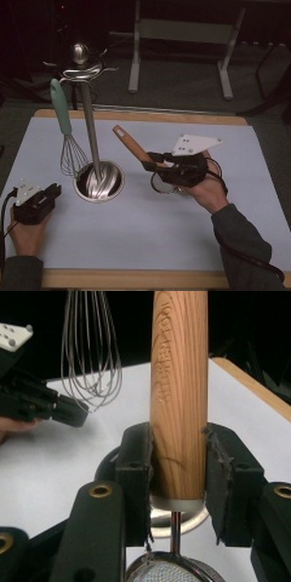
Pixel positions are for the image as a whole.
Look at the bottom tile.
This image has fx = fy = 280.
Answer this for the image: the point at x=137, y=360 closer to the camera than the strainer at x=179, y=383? no
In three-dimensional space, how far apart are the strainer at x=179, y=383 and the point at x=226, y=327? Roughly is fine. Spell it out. one hundred fifty-six centimetres
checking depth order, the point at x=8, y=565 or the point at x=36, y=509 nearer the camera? the point at x=8, y=565
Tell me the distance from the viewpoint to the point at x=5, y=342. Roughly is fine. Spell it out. twenty-eight centimetres
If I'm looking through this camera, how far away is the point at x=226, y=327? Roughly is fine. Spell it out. one hundred forty-nine centimetres
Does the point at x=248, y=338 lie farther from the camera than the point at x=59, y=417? yes
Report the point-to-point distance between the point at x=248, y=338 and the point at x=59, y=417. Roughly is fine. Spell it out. one hundred thirty-five centimetres
